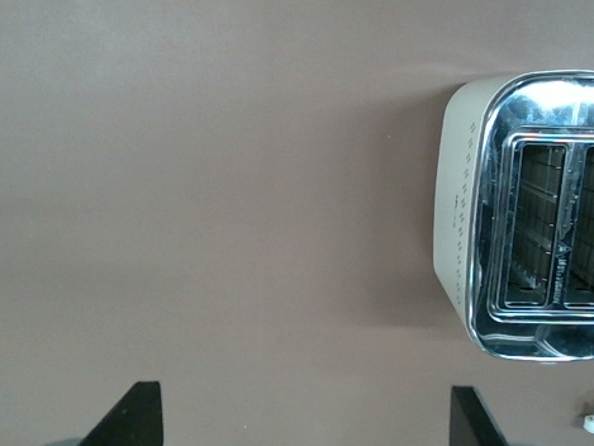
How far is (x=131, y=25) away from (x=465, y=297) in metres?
0.45

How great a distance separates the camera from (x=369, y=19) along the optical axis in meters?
0.52

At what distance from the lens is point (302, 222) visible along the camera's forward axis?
0.59 m

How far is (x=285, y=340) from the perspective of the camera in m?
0.63

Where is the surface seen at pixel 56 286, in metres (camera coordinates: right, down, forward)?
(-0.294, 0.078, 0.630)

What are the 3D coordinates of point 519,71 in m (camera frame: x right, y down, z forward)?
(0.249, -0.170, 0.524)

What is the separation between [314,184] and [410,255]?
0.14 m

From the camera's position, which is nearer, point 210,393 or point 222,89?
point 222,89

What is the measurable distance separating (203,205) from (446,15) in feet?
1.14

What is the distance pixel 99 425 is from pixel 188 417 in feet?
1.91

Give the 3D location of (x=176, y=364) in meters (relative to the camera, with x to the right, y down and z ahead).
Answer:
(-0.153, 0.181, 0.645)

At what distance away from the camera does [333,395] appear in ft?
2.10

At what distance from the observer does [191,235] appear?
1.970 feet

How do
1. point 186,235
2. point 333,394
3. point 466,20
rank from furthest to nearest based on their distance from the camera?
point 333,394, point 186,235, point 466,20

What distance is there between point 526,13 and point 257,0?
0.29 m

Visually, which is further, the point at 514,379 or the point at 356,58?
the point at 514,379

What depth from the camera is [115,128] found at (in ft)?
1.89

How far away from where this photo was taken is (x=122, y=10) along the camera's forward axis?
545 millimetres

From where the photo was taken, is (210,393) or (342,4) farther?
(210,393)

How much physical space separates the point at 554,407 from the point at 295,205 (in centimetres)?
43.4

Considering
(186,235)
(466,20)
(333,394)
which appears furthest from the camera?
(333,394)

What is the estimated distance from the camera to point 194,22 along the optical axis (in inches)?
21.29

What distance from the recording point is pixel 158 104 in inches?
22.27
